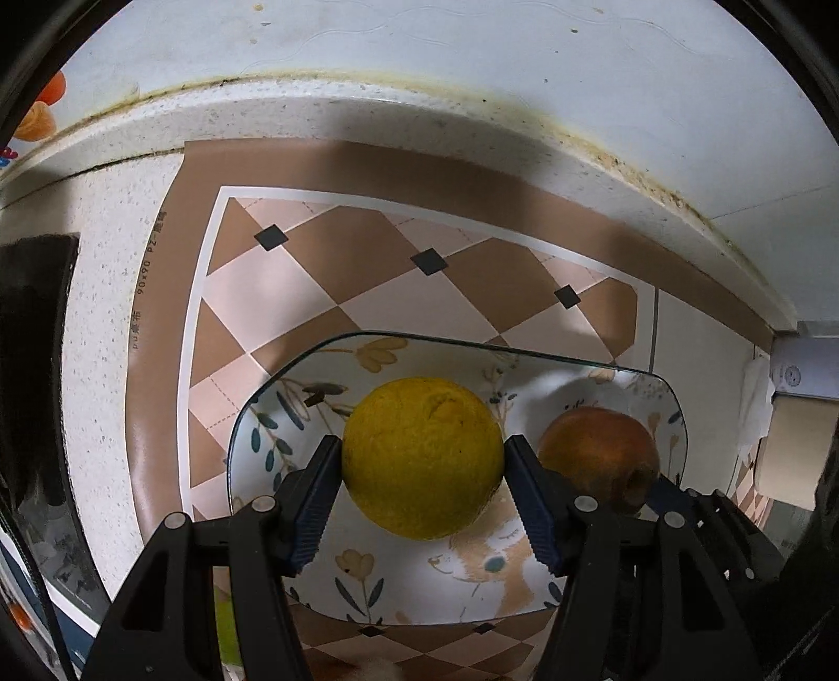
Operator: Wider than 9 cm? I mean the yellow citrus fruit located at (423, 448). Yes or no?
Robot: no
Operator: Quick one: depth of the flowered plate? In cm, please.
Robot: 14.4 cm
Operator: Tell me how far into the scene the yellow citrus fruit located at (423, 448) sits, measured from the camera. In cm, please.
Robot: 9.4 cm
Operator: How far apart are the flowered plate located at (371, 575) and the yellow citrus fruit located at (423, 448) in real space, point to point? In cm, please.
Robot: 10.8 cm
